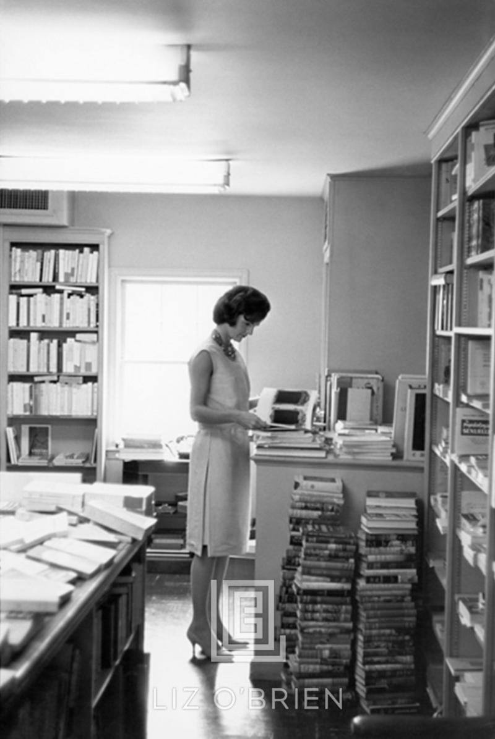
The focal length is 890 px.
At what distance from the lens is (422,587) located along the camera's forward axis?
432 centimetres

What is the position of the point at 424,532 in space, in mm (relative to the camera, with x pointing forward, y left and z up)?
(4234, -838, -777)

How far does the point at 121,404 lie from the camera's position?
714cm

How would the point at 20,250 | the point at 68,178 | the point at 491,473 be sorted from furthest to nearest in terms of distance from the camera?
1. the point at 20,250
2. the point at 68,178
3. the point at 491,473

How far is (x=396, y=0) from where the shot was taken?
2662mm

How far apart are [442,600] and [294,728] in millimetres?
1021

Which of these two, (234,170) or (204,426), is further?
(234,170)

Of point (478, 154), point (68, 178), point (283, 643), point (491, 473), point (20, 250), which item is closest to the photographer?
point (491, 473)

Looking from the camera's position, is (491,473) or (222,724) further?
(222,724)

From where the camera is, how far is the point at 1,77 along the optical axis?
119 inches

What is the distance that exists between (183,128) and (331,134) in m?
0.76

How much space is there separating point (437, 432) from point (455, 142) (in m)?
1.35

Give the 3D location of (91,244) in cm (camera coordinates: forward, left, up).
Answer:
(659, 115, 93)

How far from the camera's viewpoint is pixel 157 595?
18.9 feet

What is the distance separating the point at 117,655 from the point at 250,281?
4.48 meters

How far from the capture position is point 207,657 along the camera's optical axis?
176 inches

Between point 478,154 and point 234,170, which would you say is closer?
point 478,154

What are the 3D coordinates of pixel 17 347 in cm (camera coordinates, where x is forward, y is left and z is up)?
(660, 170, 16)

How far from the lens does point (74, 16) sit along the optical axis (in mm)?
2830

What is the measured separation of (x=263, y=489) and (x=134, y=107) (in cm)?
187

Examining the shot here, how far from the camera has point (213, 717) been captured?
3811 mm

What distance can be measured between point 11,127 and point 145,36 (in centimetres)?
171

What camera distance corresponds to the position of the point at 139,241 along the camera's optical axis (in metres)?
6.92
